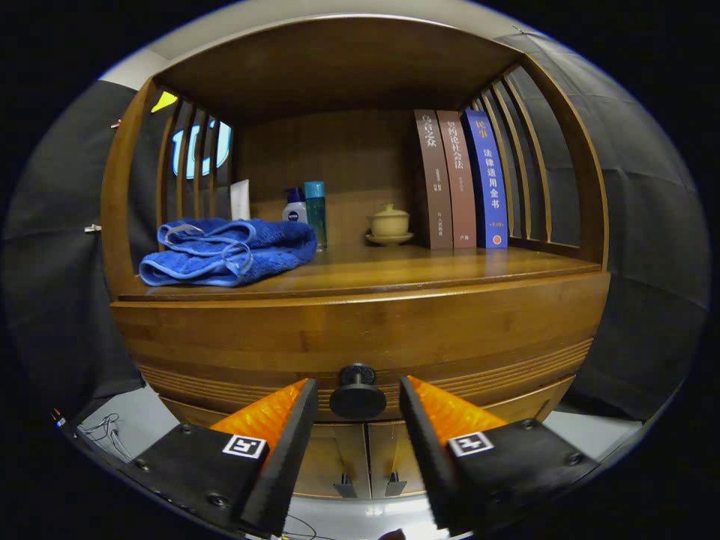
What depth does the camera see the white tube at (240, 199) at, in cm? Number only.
41.4

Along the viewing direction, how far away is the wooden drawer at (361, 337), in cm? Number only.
16.5

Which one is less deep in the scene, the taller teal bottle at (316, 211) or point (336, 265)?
point (336, 265)

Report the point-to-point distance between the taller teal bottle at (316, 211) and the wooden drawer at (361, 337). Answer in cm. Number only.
31.9

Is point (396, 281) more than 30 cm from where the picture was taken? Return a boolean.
false

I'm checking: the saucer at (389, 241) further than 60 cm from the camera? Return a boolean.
false

